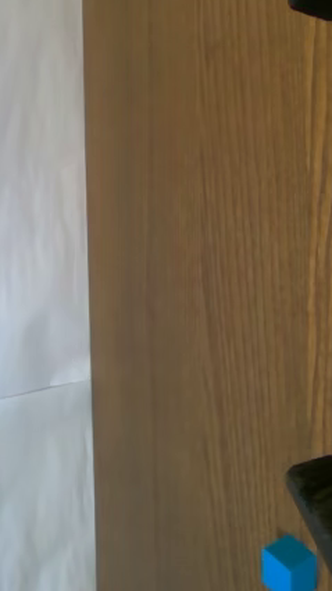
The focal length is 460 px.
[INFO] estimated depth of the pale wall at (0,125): 55 cm
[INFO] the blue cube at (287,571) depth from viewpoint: 33 cm
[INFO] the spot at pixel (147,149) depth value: 47 cm
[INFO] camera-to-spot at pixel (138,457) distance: 56 cm
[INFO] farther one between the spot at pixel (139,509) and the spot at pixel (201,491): the spot at pixel (139,509)
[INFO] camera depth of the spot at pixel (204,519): 46 cm
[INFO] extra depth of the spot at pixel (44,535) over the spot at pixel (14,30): 13 cm
